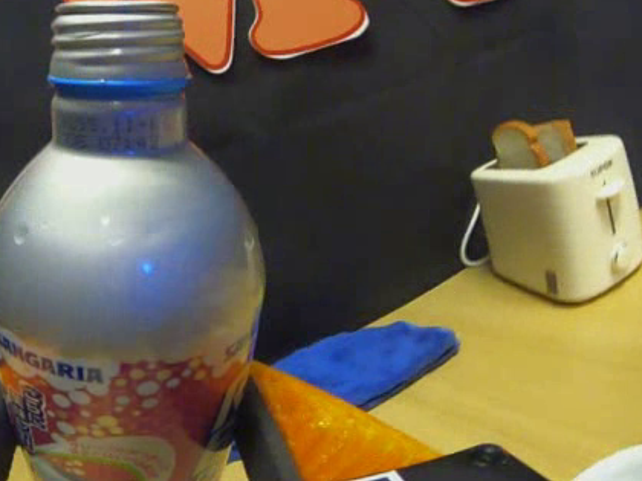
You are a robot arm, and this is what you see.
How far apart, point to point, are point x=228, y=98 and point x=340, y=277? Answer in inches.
Looks like 12.0 inches.
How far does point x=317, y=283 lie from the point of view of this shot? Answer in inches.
Around 25.8 inches.
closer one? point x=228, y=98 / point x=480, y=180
Looks like point x=228, y=98.
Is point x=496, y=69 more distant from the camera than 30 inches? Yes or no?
no
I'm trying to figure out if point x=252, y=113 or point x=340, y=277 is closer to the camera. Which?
It's point x=252, y=113.
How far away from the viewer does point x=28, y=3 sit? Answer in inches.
It's about 17.4 inches away.
